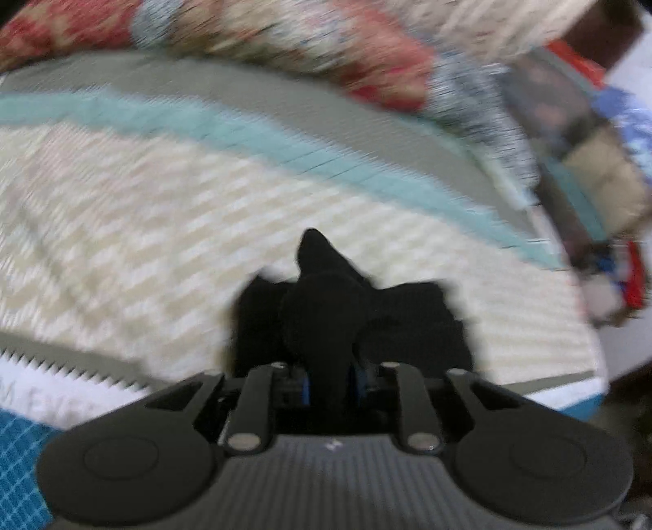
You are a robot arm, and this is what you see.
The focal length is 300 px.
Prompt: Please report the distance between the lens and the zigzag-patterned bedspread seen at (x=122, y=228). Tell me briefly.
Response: 8.2 in.

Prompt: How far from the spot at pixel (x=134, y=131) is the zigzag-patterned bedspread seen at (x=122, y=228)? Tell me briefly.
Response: I'd say 6.4 in.

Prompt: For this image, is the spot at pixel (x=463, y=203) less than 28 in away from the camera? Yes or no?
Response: Yes

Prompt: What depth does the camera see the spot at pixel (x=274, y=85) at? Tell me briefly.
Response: Depth: 18.0 in.

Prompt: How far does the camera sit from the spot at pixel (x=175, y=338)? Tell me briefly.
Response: Roughly 7.7 in.

